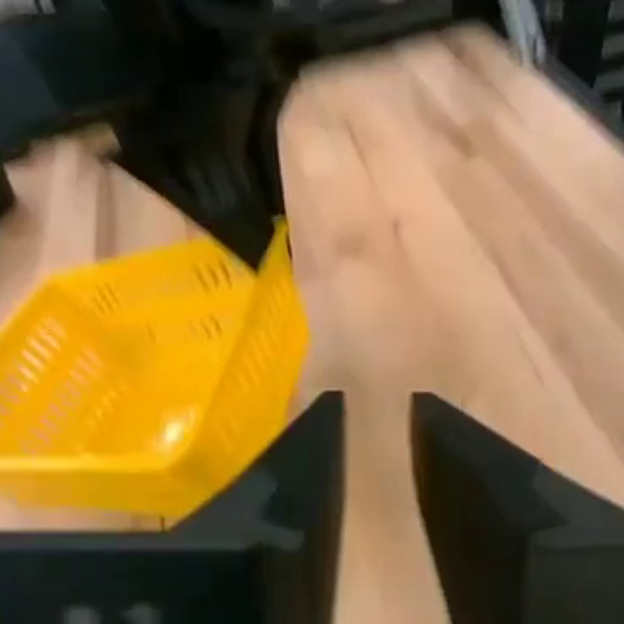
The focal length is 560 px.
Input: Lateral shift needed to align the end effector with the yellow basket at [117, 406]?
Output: The TCP must translate sideways to align with the yellow basket at [117, 406], by 5.1 in to the left.
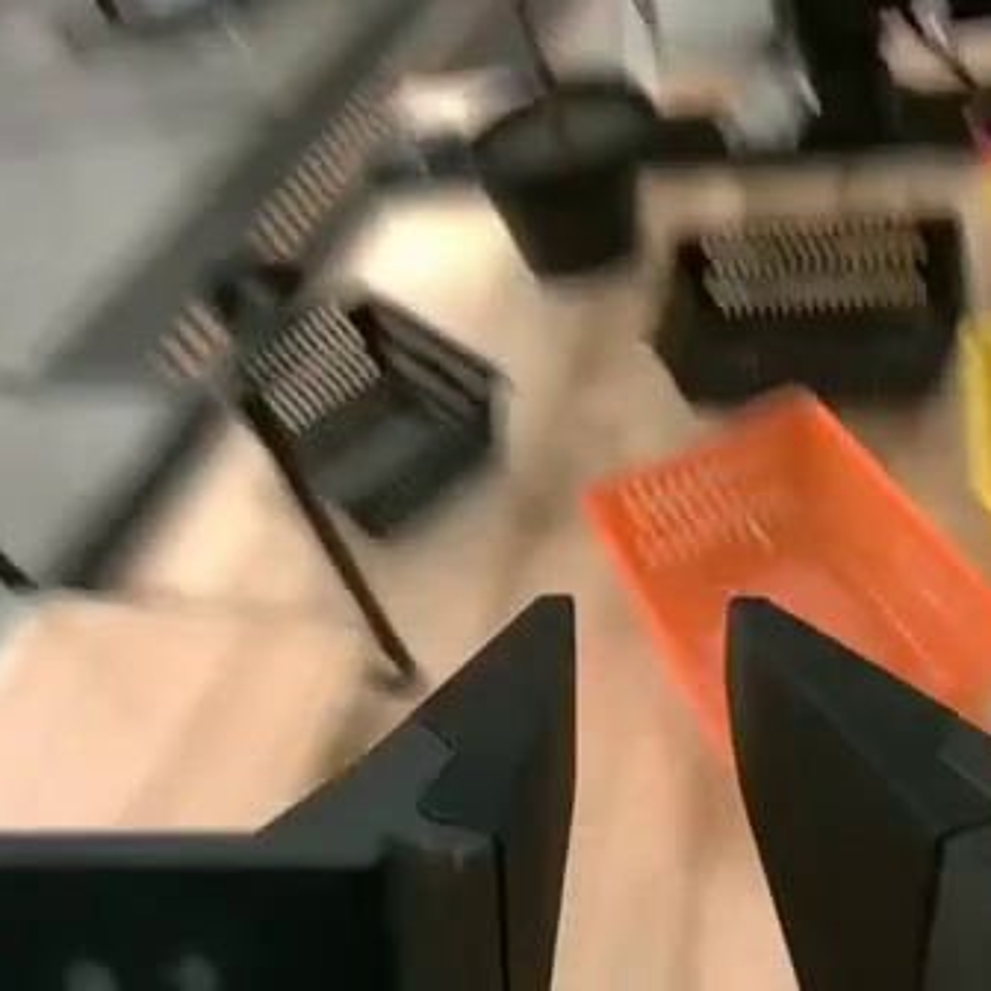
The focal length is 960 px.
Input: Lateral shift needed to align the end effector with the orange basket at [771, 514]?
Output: The TCP must translate sideways to align with the orange basket at [771, 514], by 3.3 in to the right.
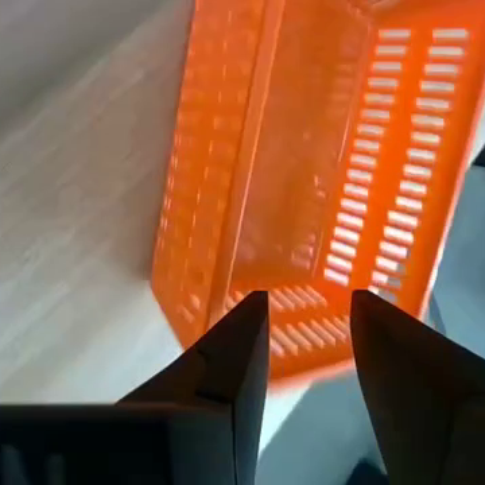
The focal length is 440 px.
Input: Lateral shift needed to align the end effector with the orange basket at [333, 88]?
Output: The TCP must translate sideways to align with the orange basket at [333, 88], by 0.8 in to the right.
